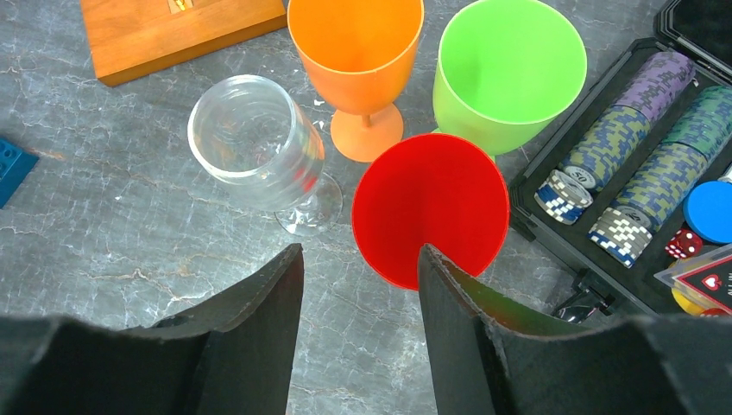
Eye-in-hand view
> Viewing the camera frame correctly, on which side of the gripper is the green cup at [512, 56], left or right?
right
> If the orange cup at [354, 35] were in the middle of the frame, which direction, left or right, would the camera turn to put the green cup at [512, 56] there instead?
right
